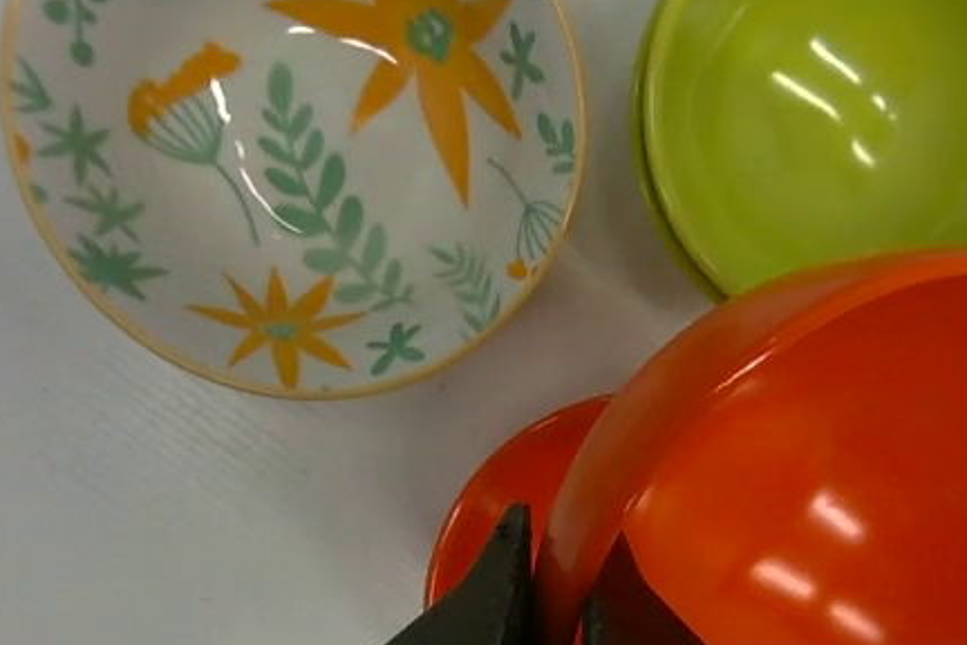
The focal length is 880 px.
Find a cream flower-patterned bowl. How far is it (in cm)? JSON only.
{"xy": [292, 99], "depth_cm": 22.4}
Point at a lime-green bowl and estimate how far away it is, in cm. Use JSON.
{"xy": [869, 81], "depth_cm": 23.6}
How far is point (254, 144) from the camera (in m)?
0.224
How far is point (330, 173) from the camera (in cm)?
22.9
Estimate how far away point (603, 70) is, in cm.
25.6
